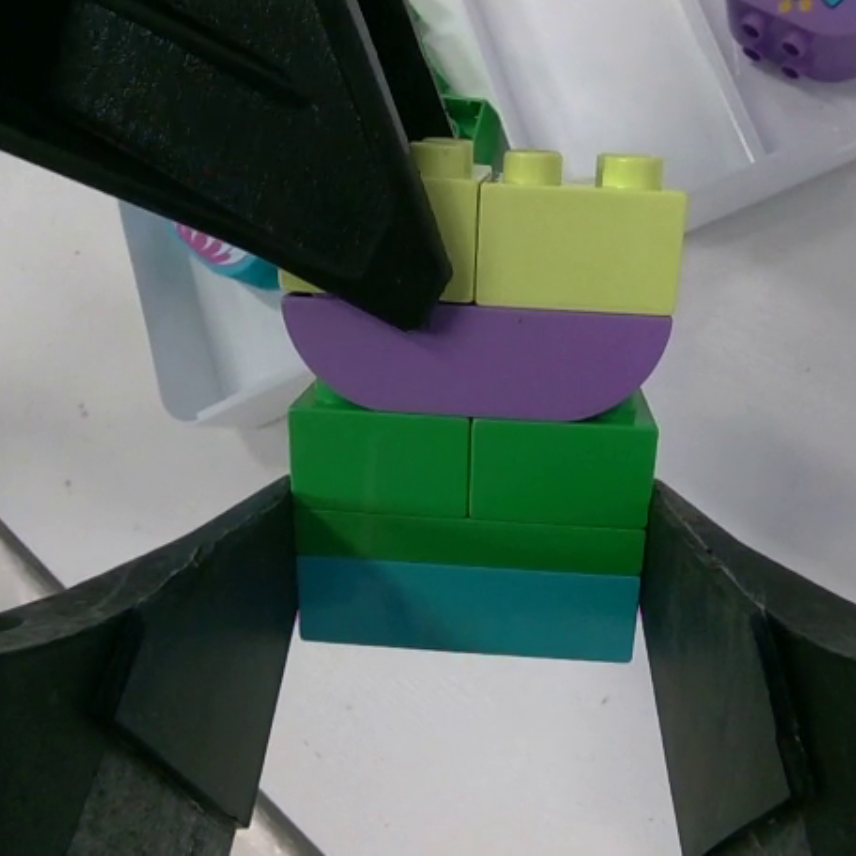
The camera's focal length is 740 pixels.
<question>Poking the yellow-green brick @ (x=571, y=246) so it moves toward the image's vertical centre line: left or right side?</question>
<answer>Right</answer>
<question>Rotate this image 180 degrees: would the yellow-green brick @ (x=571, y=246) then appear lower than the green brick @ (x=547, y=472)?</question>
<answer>Yes</answer>
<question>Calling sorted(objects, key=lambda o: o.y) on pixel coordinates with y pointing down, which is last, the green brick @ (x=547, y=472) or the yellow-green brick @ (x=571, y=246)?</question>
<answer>The green brick</answer>
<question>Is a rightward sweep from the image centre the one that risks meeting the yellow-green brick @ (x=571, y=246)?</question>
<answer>Yes</answer>
